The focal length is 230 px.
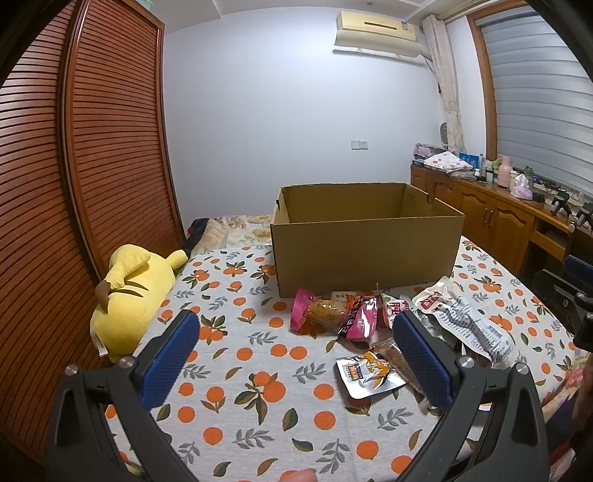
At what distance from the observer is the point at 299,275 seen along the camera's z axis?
334 mm

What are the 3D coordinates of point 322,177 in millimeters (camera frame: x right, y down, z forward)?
(247, -616, 2196)

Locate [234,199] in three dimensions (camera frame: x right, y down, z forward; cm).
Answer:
(-60.9, -40.9, 221.5)

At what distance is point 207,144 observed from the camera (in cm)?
195.9

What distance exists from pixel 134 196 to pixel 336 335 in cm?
97.8

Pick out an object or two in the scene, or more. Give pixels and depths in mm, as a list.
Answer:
- orange-print cloth [238, 409]: 185 mm
- yellow plush toy [129, 296]: 443 mm
- pink packet [318, 313]: 280 mm

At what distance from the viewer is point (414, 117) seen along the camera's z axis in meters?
1.958

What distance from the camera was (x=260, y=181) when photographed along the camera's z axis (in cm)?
216.3

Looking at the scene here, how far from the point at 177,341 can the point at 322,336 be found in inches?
8.92

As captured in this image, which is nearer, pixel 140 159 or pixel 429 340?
pixel 429 340

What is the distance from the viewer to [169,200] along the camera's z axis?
116.6 centimetres

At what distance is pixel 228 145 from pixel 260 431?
2200 millimetres

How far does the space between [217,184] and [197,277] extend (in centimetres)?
190.8

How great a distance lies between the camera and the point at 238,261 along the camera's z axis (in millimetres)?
470

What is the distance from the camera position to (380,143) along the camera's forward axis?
2076mm

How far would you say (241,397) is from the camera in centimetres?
20.0

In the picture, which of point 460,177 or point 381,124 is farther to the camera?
point 381,124

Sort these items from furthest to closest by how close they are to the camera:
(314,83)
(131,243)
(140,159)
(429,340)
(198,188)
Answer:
(198,188) > (314,83) > (140,159) > (131,243) > (429,340)
